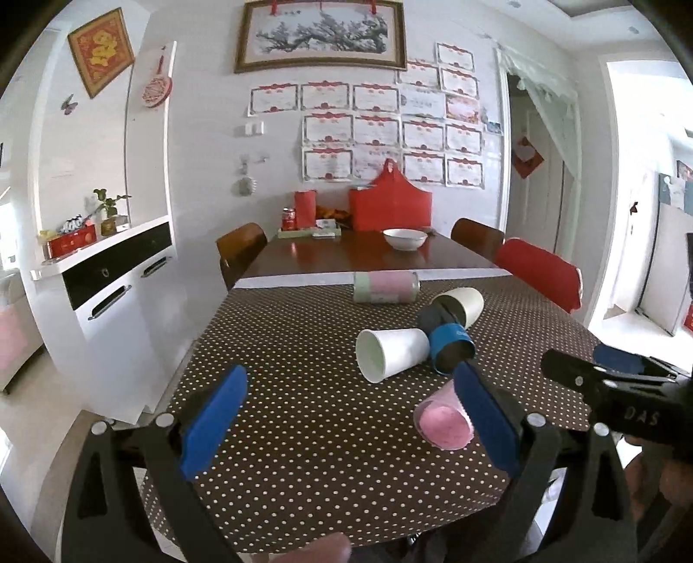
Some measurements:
Q: Give your best guess for how wide the white paper cup at <383, 352> is. Use centimeters. Number only.
A: 6.0
Q: Could you estimate how far the white paper cup at <383, 352> is from the camera (centimeters)? Number only.
A: 32.3
Q: What's the distance from my viewpoint to the pink cup at <441, 419> (centimeters)? Number only.
A: 25.2
